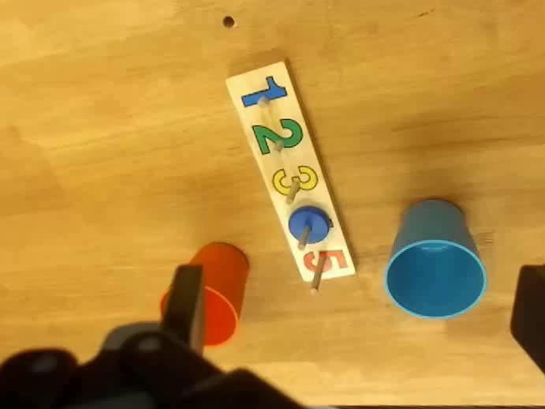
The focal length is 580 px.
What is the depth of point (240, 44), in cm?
47.3
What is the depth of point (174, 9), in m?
0.470
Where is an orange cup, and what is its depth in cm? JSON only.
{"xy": [222, 260], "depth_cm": 55.8}
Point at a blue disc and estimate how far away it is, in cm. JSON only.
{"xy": [309, 215], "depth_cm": 52.4}
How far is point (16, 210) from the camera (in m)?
0.631
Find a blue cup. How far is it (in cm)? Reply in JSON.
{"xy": [435, 272], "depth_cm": 50.7}
